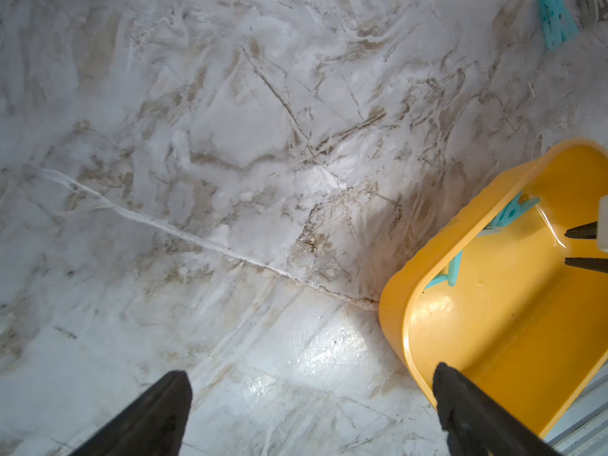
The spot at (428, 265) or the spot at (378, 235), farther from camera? the spot at (378, 235)
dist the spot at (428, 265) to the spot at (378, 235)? 6.2 cm
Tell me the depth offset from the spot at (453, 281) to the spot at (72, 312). -4.3 cm
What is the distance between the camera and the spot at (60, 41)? 20.4 cm
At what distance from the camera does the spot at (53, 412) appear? 19.5 cm
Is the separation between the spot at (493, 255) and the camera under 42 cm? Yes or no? yes
